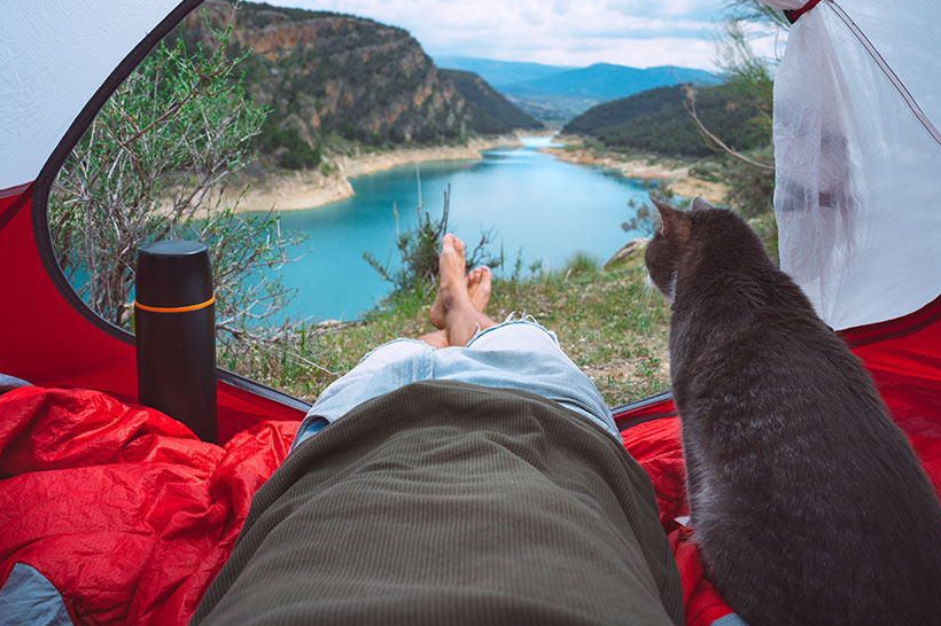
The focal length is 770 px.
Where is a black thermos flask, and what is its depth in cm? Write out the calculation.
Location: (176, 334)
Edges: (169, 241), (201, 439)
Size in the image = sqrt((201 - 169)^2 + (439 - 241)^2) = 201 px
Real size: about 23.7 cm
Distance = focal length * real size / size in the image = 770 * 23.7 / 201 = 90.8 cm
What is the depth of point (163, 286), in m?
0.89
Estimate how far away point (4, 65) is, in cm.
88.7
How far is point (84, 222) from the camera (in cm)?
133.9
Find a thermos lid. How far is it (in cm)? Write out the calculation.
Location: (172, 275)
Edges: (135, 280), (210, 271)
Size in the image = sqrt((210 - 135)^2 + (280 - 271)^2) = 76 px
Real size: about 8.7 cm
Distance = focal length * real size / size in the image = 770 * 8.7 / 76 = 88.1 cm
